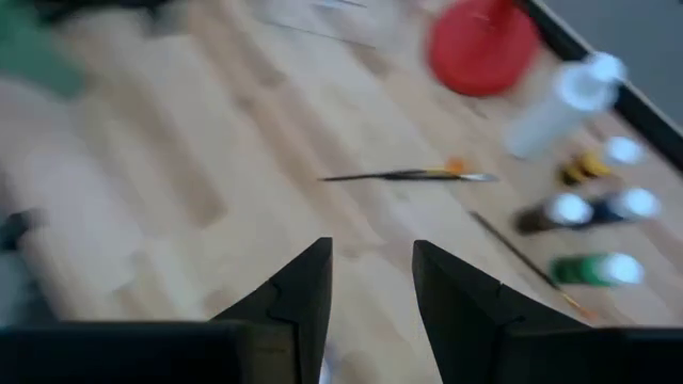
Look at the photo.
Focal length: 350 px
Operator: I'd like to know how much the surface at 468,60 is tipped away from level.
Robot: 10°
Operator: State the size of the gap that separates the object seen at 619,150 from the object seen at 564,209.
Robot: 5.4 cm
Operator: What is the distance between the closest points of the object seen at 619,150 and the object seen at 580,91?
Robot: 2.6 cm
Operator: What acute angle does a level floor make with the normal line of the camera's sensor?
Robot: 75°
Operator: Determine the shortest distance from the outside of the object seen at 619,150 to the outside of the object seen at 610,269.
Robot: 8.6 cm
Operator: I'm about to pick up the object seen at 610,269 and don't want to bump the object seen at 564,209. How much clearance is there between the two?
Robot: 3.2 cm
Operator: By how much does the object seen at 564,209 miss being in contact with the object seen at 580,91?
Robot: 6.6 cm
